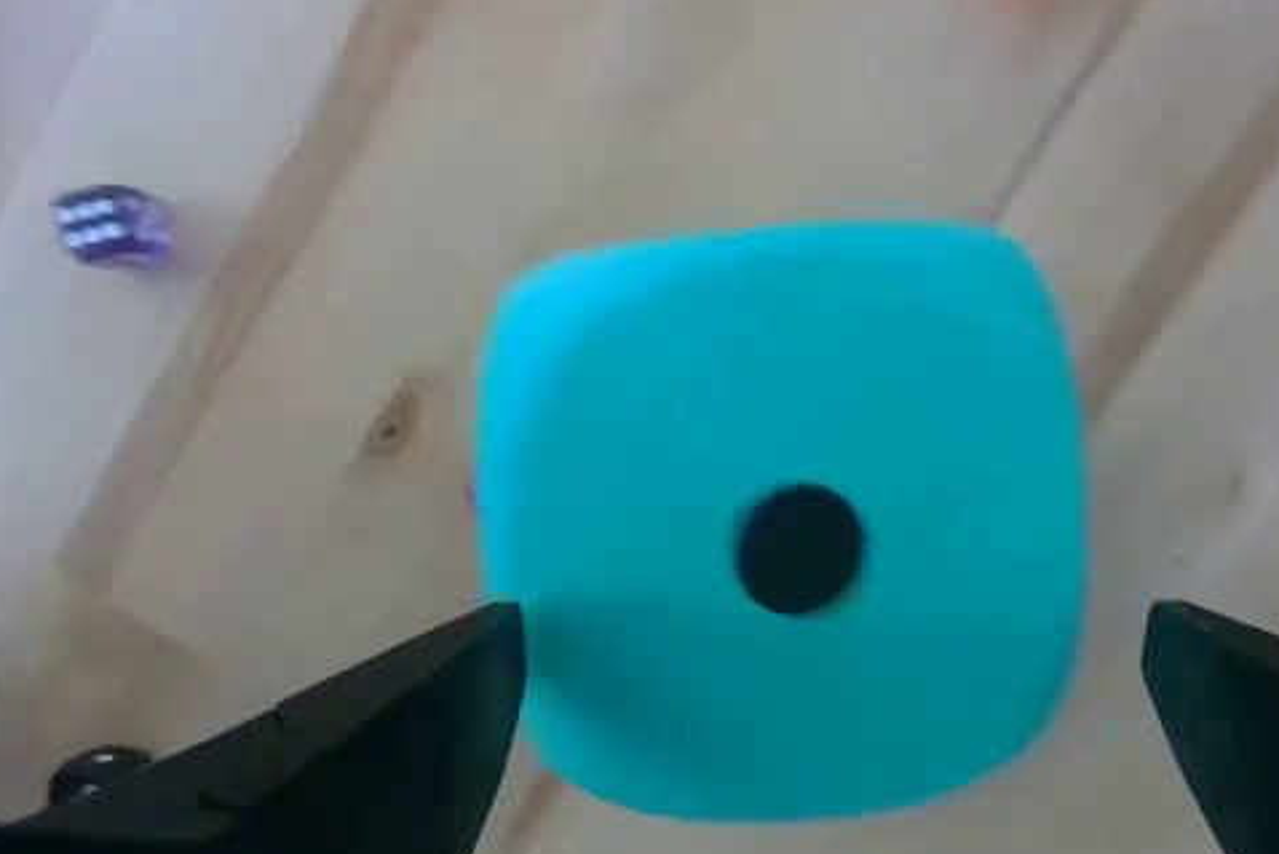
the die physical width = 79 mm.
